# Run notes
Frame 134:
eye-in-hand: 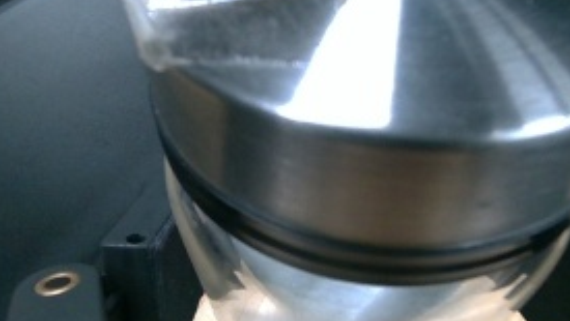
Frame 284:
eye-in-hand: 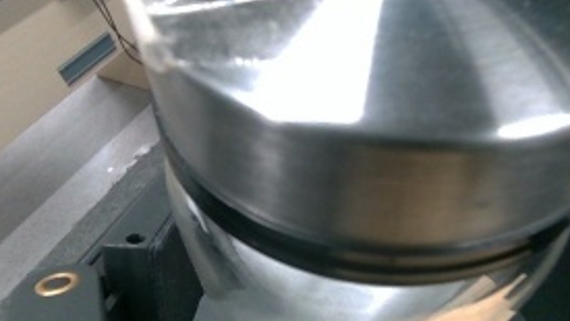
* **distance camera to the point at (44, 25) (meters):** 1.327
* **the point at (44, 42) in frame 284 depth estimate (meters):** 1.346
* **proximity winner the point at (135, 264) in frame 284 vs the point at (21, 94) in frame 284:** point at (135, 264) in frame 284
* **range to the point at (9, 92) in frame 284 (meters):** 1.311
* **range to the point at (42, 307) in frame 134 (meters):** 0.065
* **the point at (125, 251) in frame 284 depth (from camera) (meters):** 0.077
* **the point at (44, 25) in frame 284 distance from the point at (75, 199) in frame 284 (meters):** 0.549
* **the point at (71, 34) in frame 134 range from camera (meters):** 0.290
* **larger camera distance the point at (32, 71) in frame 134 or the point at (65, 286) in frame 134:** point at (32, 71) in frame 134
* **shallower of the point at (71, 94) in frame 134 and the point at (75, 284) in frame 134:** point at (75, 284) in frame 134
